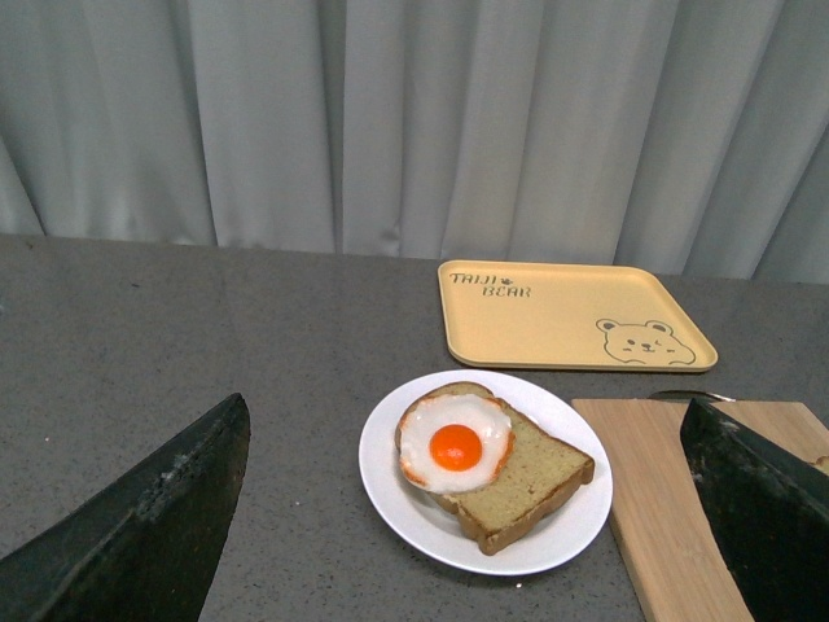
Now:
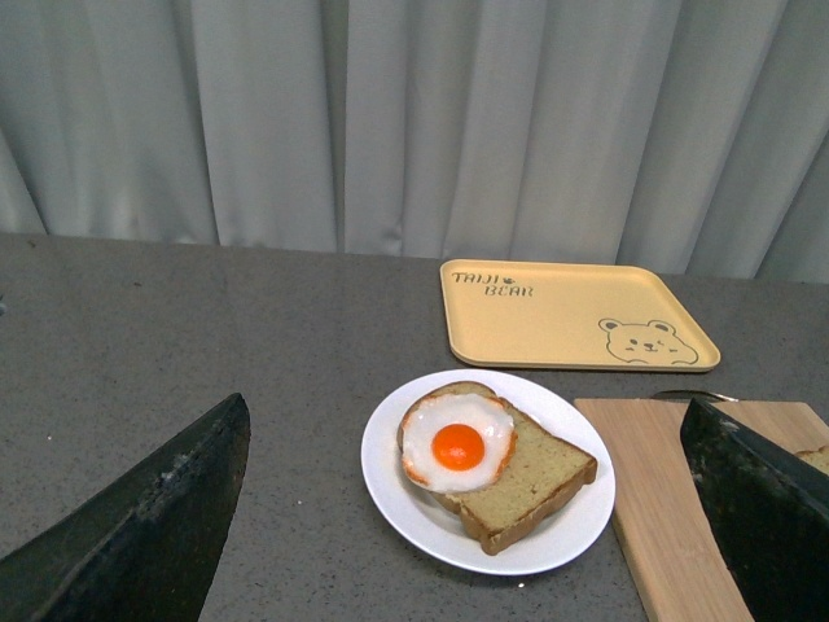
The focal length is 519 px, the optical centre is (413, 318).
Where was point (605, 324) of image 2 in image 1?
[603, 325]
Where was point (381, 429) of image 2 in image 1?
[379, 430]
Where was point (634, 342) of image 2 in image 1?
[631, 343]
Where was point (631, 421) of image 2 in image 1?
[628, 421]
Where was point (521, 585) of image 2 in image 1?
[519, 585]
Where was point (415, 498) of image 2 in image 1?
[412, 498]
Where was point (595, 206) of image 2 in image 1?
[592, 207]
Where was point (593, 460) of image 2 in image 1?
[591, 460]
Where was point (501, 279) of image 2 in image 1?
[499, 279]
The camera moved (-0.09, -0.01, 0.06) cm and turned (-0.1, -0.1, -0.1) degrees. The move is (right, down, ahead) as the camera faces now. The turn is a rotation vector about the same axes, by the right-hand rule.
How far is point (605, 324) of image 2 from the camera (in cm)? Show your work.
In image 1: (603, 325)
Lens distortion: small
Without the rotation = (603, 325) rotated by (0.1, 0.1, 0.1) degrees = (604, 324)
Disparity in x = 604 − 605 = -1 px, too small to triangulate
Depth by eye ≈ 64.1 cm
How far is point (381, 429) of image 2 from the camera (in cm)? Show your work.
In image 1: (379, 430)
Lens distortion: small
Without the rotation = (379, 430) rotated by (0.1, 0.1, 0.1) degrees = (380, 429)
Disparity in x = 380 − 381 = -1 px, too small to triangulate
Depth by eye ≈ 42.6 cm
